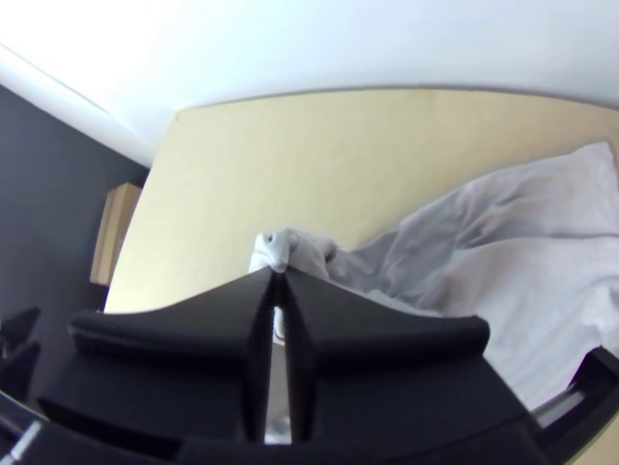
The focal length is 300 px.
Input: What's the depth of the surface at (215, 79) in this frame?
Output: 19.8 inches
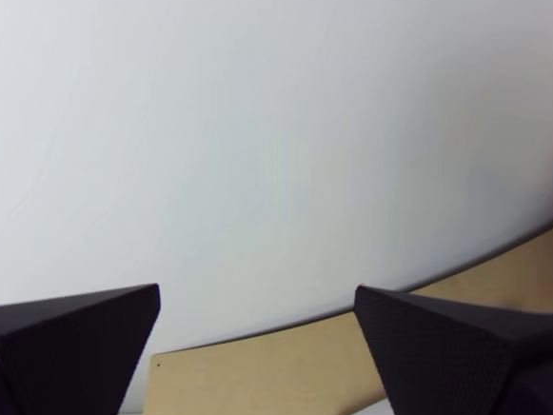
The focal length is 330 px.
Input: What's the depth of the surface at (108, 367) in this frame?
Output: 2.6 inches
